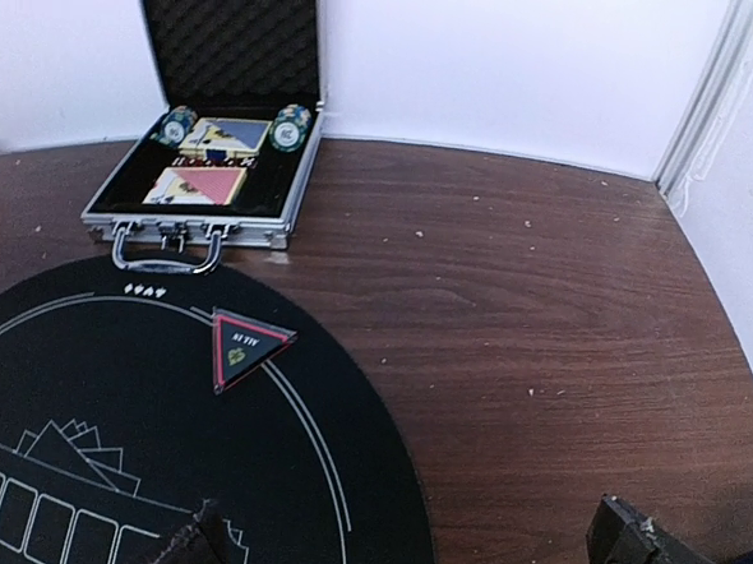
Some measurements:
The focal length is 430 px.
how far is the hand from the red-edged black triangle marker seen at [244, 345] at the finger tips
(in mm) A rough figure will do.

226

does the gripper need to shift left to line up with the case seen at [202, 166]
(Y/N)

Y.

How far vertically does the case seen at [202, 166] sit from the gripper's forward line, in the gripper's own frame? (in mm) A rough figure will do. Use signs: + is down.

-56

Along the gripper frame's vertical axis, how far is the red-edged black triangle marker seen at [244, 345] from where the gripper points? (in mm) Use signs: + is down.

55

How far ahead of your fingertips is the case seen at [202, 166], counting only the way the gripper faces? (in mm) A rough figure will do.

353

